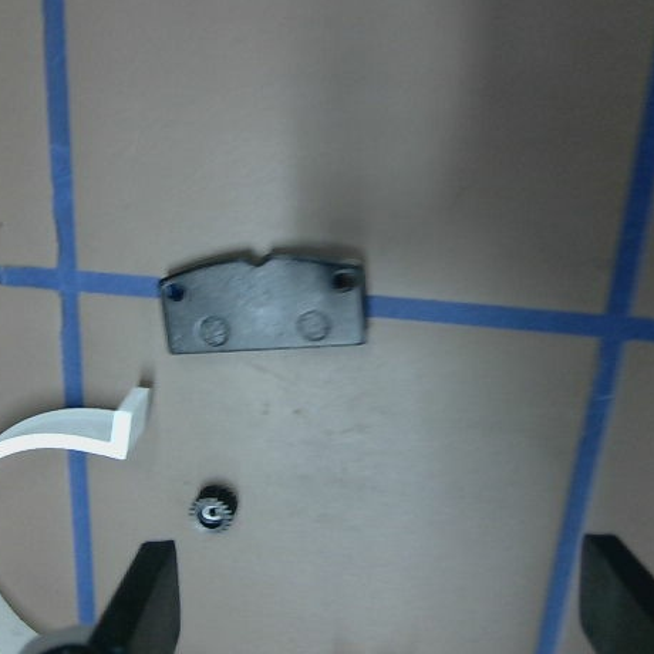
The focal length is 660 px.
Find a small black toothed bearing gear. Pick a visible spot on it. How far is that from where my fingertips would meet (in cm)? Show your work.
Where the fingertips would meet: pixel (374, 551), depth ≈ 16.0 cm
Small black toothed bearing gear: pixel (213, 508), depth ≈ 32.1 cm
Forward = object depth − fingertip depth = 32.1 − 16.0 = 16.1 cm
Right of the fingertips ≈ -6.6 cm
Down from the fingertips ≈ 3.6 cm
Distance = √(forward² + right² + down²) = √(16.1² + (-6.6)² + 3.6²) = 17.8 cm
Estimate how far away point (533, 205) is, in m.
0.27
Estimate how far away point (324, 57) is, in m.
0.26
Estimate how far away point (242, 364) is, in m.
0.30
